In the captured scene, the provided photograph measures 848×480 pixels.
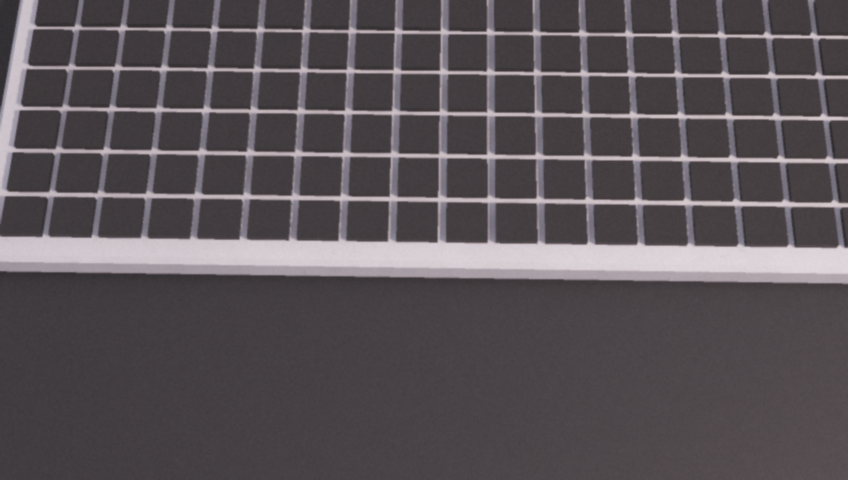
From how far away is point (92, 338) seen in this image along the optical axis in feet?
1.524

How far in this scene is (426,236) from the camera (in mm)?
462

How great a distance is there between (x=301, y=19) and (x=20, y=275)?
0.500 feet

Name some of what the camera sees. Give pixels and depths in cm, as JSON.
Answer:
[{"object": "keyboard", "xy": [429, 139], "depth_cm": 47.8}]

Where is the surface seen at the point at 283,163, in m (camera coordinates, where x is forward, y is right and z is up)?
(0.475, -0.055, 0.030)

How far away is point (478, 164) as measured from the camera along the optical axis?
47.4 centimetres

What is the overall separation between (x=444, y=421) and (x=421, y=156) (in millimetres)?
105

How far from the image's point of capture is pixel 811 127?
0.479 meters

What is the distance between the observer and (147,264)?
0.464 metres

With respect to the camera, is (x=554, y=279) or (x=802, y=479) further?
(x=554, y=279)

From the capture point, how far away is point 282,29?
502 mm

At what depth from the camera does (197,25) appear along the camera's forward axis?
0.501 meters

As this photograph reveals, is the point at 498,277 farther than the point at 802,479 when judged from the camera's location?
Yes

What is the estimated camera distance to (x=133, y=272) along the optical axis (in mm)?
472

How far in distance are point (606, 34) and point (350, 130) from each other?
0.373ft

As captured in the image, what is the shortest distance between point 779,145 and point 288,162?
0.194 metres

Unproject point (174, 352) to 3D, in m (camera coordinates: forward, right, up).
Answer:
(0.462, -0.095, -0.043)
